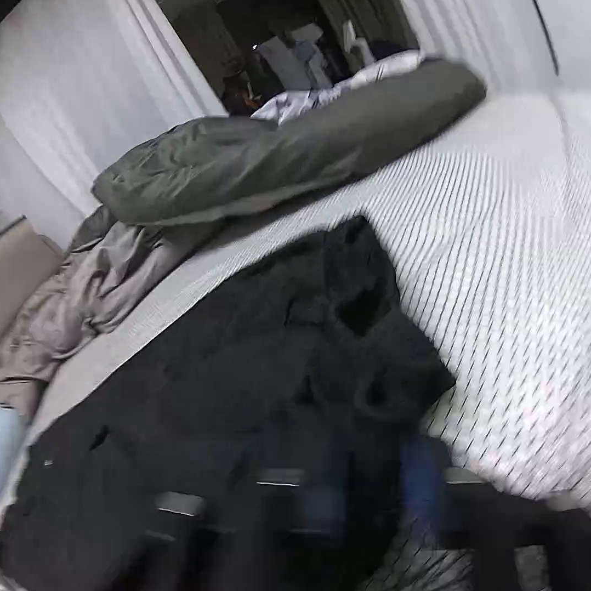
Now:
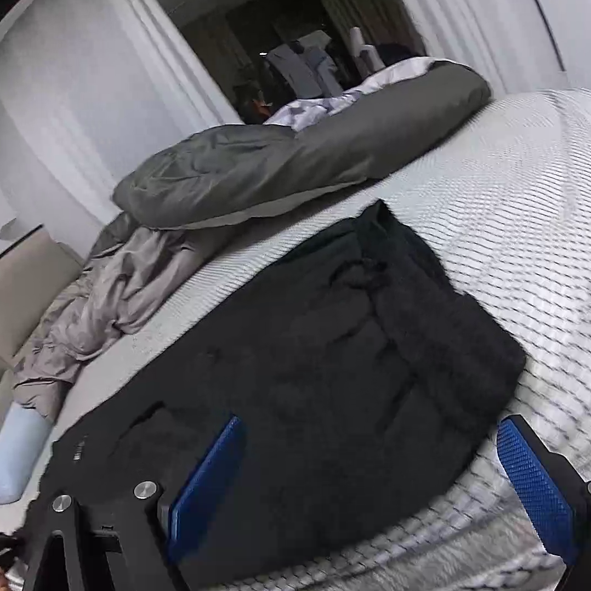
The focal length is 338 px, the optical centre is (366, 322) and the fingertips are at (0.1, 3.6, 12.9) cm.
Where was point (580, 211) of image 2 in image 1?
[584, 221]
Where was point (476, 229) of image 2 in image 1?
[467, 239]
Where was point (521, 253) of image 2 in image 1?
[517, 265]
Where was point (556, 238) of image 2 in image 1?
[557, 250]
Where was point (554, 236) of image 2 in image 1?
[555, 247]
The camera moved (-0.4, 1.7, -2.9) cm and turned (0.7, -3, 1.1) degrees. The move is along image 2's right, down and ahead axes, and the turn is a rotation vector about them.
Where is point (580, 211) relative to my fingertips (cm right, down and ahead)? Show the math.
Match in image 1: (584, 221)
Lens distortion: too large to triangulate
Depth by eye ≈ 24.5 cm
Right of the camera ≈ 19.2 cm
Down from the camera ≈ -10.0 cm
From the fingertips = (right, down, depth) − fingertips = (19.2, -10.0, 24.5) − (0.1, 3.6, 12.9) = (19.1, -13.6, 11.6) cm
Between the fingers? no
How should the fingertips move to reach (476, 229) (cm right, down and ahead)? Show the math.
Match in image 1: (467, 239)
Lens distortion: too large to triangulate
Depth by eye ≈ 30.9 cm
Right of the camera ≈ 10.8 cm
Down from the camera ≈ -9.1 cm
From the fingertips = (right, down, depth) − fingertips = (10.8, -9.1, 30.9) − (0.1, 3.6, 12.9) = (10.7, -12.7, 18.0) cm
Between the fingers? no
